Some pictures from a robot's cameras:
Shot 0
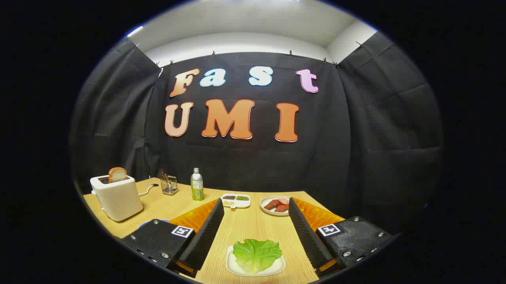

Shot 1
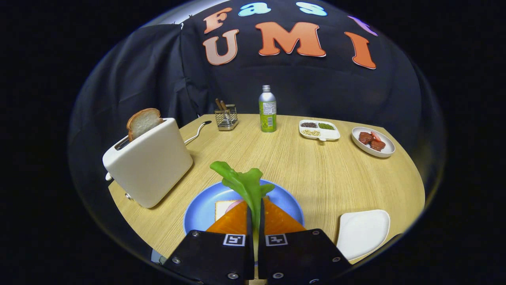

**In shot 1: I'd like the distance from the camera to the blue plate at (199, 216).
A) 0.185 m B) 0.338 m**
A)

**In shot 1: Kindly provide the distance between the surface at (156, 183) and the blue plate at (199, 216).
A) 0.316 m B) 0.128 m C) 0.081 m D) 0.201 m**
B)

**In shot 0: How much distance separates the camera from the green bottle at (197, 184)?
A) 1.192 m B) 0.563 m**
B)

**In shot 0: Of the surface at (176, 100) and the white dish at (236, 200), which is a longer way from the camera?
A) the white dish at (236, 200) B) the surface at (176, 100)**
B)

